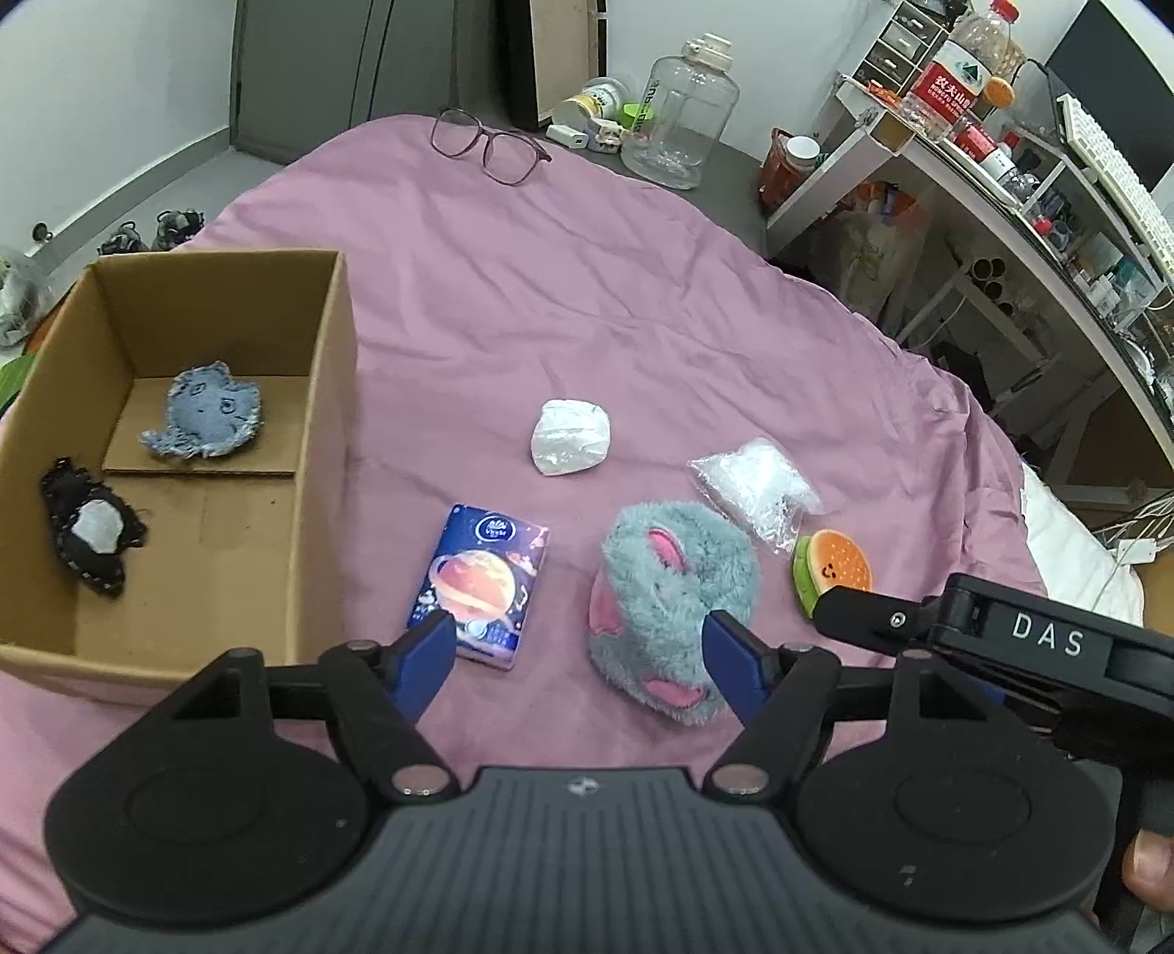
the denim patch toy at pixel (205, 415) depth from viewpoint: 23.3 cm
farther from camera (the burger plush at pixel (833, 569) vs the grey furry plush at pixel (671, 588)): the burger plush
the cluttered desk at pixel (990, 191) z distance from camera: 41.5 cm
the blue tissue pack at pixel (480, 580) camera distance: 24.9 cm
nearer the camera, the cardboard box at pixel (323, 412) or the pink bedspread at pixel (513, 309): the cardboard box
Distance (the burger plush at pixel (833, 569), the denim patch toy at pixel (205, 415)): 35.7 cm
